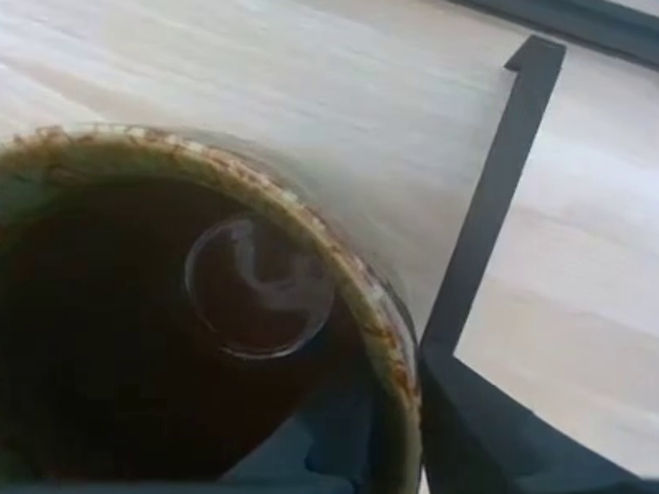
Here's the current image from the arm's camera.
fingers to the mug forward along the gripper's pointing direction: 2.1 cm
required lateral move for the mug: left
